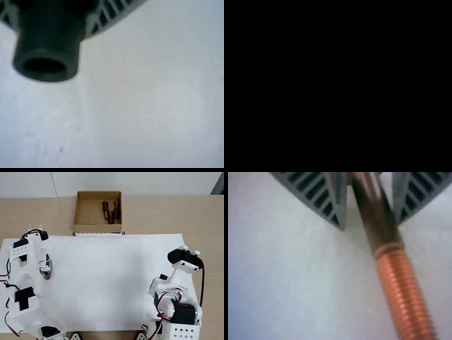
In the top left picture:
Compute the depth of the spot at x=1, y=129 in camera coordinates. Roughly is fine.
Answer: Somewhere near 27 cm.
